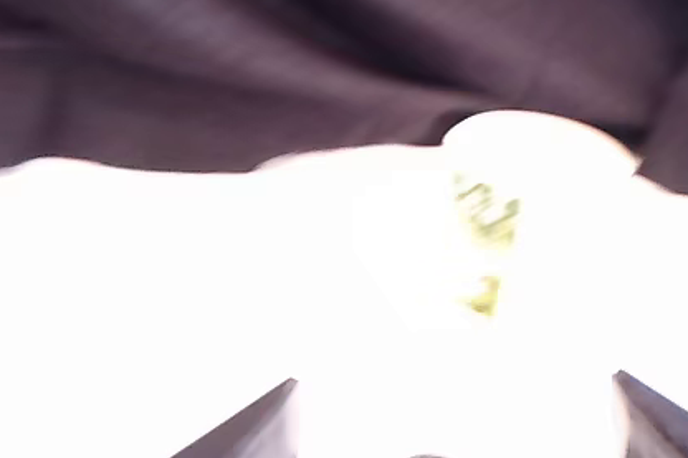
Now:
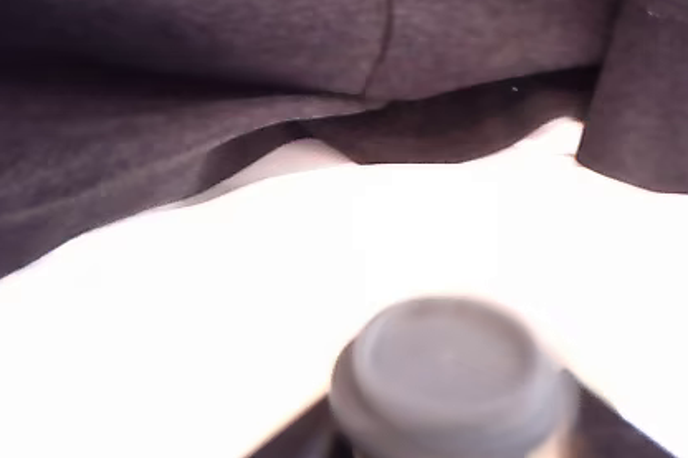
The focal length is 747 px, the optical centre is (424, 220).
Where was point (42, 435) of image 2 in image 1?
[322, 207]
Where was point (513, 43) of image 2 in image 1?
[602, 97]
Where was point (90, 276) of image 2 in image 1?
[346, 160]
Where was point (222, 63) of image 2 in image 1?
[444, 64]
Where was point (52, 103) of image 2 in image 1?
[360, 61]
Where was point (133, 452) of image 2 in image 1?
[365, 223]
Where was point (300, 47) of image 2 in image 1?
[485, 64]
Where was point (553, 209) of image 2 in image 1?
[609, 195]
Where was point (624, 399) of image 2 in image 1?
[630, 265]
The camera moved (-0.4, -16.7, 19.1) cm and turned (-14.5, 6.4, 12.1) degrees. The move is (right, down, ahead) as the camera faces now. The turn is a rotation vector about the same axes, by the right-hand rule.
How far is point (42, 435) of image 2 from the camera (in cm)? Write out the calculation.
Same point in image 1: (322, 207)
Lens distortion: small
Corrected for the turn = (322, 207) rotated by (14.5, -6.4, -12.1) degrees = (209, 44)
Shift in y = 44 − 435 = -391 px
Pixels from centre = 44 − 220 = -176 px
Depth = (focal length × move down − pixels from centre × move ahead) / shift = (747 × (-16.7) − (-176) × 19.1) / (-391) = (-12474.9 − (-3361.6)) / (-391) = -9113.3 / (-391) = 23.3 cm
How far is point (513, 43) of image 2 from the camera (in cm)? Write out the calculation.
Same point in image 1: (602, 97)
Lens distortion: small
Corrected for the turn = (602, 97) rotated by (14.5, -6.4, -12.1) degrees = (475, -134)
Shift in y = -134 − 43 = -177 px
Pixels from centre = -134 − 220 = -354 px
Depth = (focal length × move down − pixels from centre × move ahead) / shift = (747 × (-16.7) − (-354) × 19.1) / (-177) = (-12474.9 − (-6761.4)) / (-177) = -5713.5 / (-177) = 32.3 cm
